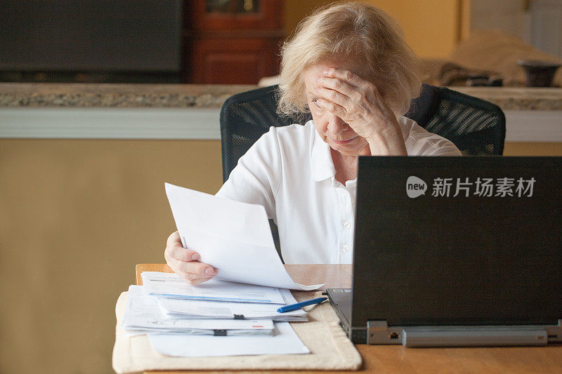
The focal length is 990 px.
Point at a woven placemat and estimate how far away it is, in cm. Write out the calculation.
Pixel: (308, 332)
Endpoints: (114, 353), (353, 344)
Apparent span = sqrt((353 - 114)^2 + (353 - 344)^2) = 239 px
Real span ≈ 30.4 cm
Distance from the camera = focal length * real span / apparent span = 990 * 30.4 / 239 = 125.9 cm
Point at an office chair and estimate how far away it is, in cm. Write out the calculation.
Pixel: (425, 109)
Endpoints: (220, 126), (503, 120)
Apparent span = sqrt((503 - 220)^2 + (126 - 120)^2) = 283 px
Real span ≈ 57.2 cm
Distance from the camera = focal length * real span / apparent span = 990 * 57.2 / 283 = 200.1 cm
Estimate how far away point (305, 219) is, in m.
1.939
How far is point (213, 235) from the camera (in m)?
1.446
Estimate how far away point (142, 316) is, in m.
1.356
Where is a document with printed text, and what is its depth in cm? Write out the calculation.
Pixel: (230, 238)
Endpoints: (165, 186), (311, 290)
Apparent span = sqrt((311 - 165)^2 + (290 - 186)^2) = 179 px
Real span ≈ 26.0 cm
Distance from the camera = focal length * real span / apparent span = 990 * 26.0 / 179 = 143.8 cm
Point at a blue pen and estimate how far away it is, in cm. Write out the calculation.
Pixel: (301, 304)
Endpoints: (277, 311), (327, 298)
Apparent span = sqrt((327 - 277)^2 + (311 - 298)^2) = 52 px
Real span ≈ 7.3 cm
Distance from the camera = focal length * real span / apparent span = 990 * 7.3 / 52 = 139.0 cm
